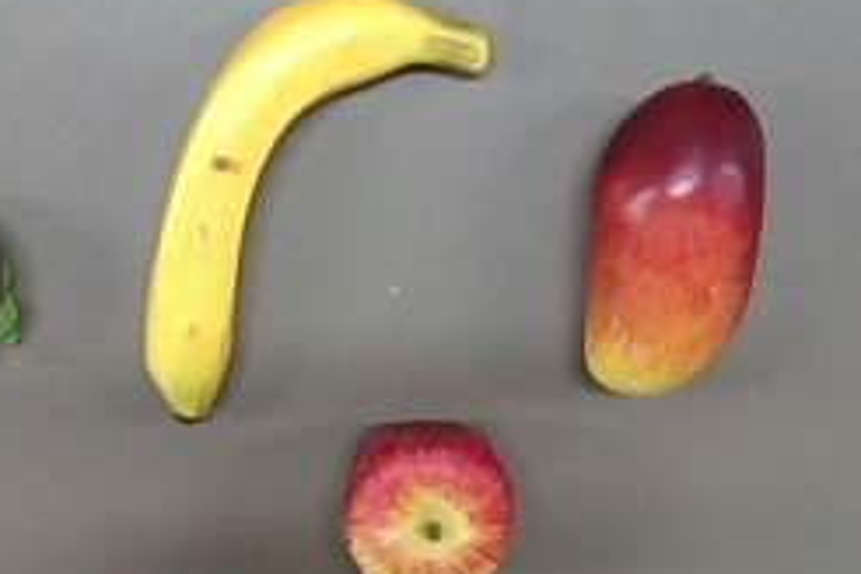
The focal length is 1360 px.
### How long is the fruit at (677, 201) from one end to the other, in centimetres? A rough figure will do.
Maybe 11 centimetres.

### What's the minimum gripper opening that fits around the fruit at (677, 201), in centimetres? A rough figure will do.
I'd say 6 centimetres.

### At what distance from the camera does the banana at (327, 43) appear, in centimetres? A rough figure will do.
Roughly 50 centimetres from the viewpoint.

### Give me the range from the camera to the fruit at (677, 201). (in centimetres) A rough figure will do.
It's roughly 49 centimetres from the lens.

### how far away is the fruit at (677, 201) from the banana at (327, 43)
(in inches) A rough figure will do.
Around 6 inches, point to point.

